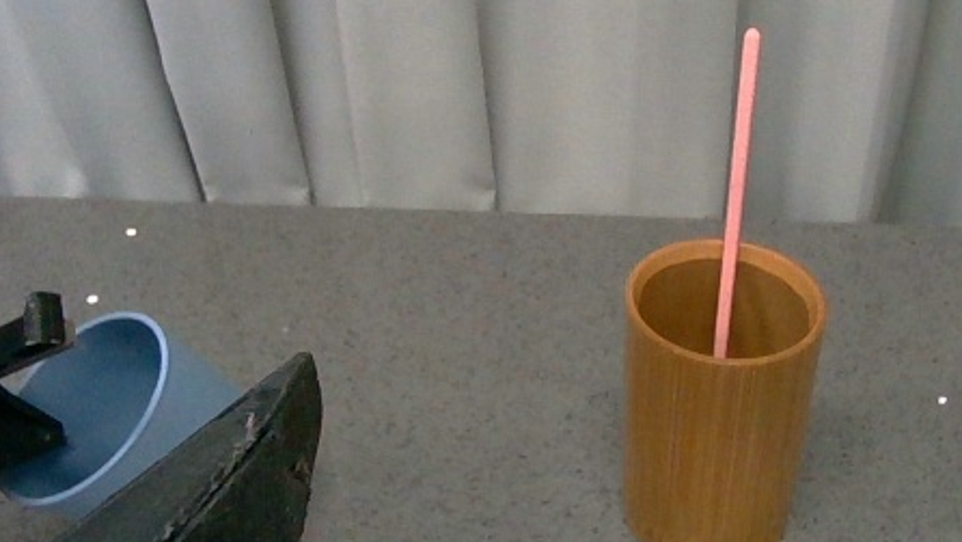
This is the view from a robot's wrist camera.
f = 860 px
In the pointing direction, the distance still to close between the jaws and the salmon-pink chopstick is 28.1 centimetres.
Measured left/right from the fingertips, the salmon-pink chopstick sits 6.3 centimetres to the right.
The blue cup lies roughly 33.6 centimetres from the fingertips.
